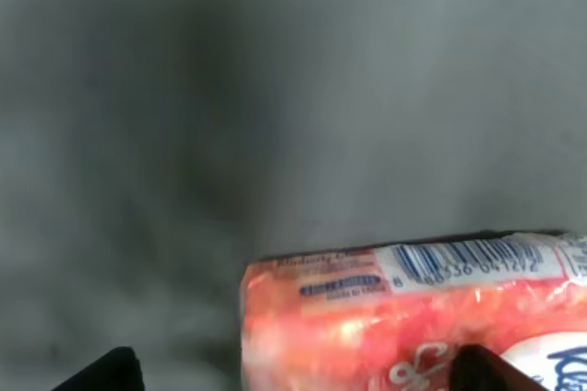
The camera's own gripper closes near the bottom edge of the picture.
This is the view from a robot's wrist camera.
**Left or right of the claw is the barcode near x=436, y=262?
A. left B. right**
B

**Depth to the barcode near x=436, y=262, please.
A. 19.5 centimeters B. 42.3 centimeters C. 9.0 centimeters D. 91.8 centimeters**
C

